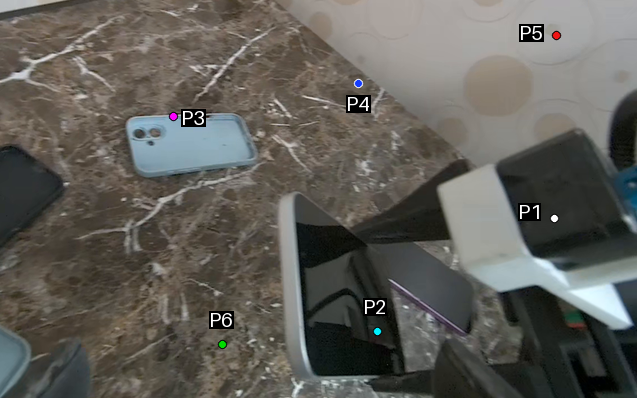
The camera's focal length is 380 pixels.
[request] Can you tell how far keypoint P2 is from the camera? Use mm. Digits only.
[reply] 218
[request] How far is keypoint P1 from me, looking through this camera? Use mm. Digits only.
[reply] 121
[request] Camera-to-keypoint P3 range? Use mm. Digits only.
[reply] 426
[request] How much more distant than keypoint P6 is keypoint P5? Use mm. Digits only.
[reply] 282
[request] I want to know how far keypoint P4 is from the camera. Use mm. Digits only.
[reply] 676
